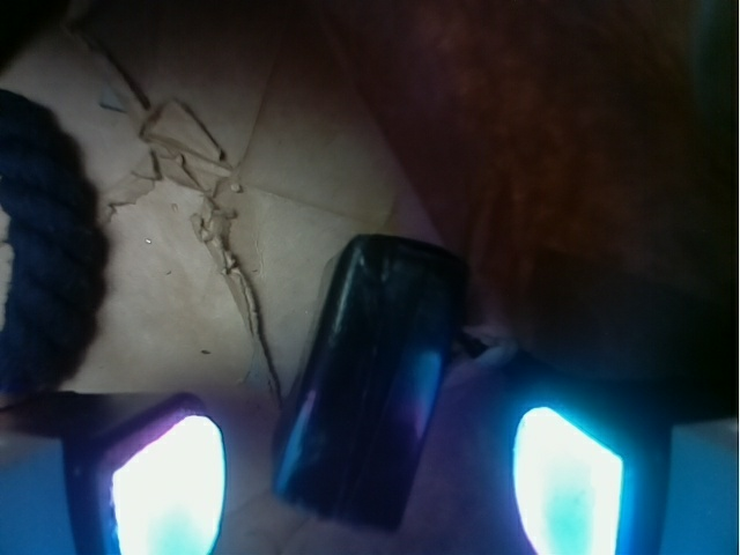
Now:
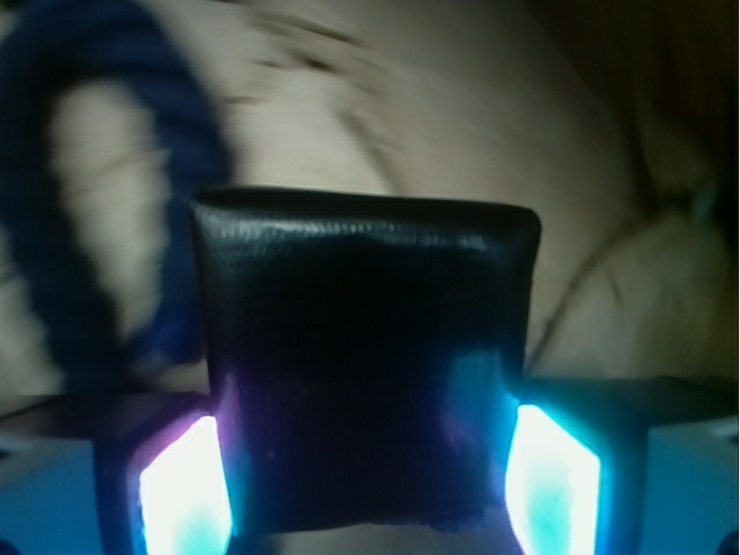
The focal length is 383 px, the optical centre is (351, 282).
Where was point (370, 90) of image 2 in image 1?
[224, 206]
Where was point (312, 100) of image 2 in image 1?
[167, 207]
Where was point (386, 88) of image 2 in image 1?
[241, 205]
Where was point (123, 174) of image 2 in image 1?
out of view
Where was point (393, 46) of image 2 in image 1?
[254, 167]
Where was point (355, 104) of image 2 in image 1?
[208, 217]
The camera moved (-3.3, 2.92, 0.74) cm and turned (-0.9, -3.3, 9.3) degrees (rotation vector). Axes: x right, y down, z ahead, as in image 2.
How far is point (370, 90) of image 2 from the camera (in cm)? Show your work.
Match in image 1: (224, 206)
Lens distortion: small
Corrected for the turn = (224, 206) rotated by (0.9, 3.3, -9.3) degrees = (237, 221)
Shift in x = 237 - 370 = -133 px
Pixels from centre = 237 - 351 = -114 px
Depth = (focal length * move right - pixels from centre * move ahead) / shift = (383 * (-3.3) - (-114) * 0.74) / (-133) = (-1263.9 - (-84.36)) / (-133) = -1179.54 / (-133) = 8.9 cm
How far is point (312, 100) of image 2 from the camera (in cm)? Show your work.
Match in image 1: (167, 207)
Lens distortion: small
Corrected for the turn = (167, 207) rotated by (0.9, 3.3, -9.3) degrees = (183, 231)
Shift in y = 231 - 100 = 131 px
Pixels from centre = 231 - 282 = -51 px
Depth = (focal length * move down - pixels from centre * move ahead) / shift = (383 * 2.92 - (-51) * 0.74) / 131 = (1118.36 - (-37.74)) / 131 = 1156.1 / 131 = 8.8 cm
